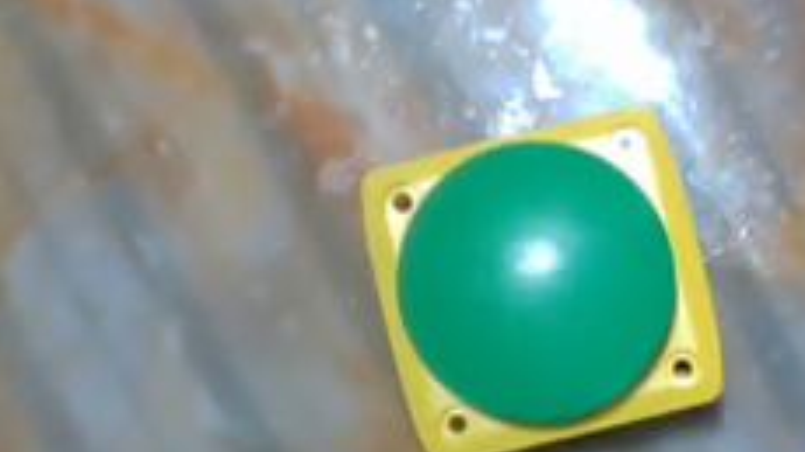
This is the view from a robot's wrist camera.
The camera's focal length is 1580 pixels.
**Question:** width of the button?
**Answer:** 2.3 in

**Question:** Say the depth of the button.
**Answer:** 13.2 in

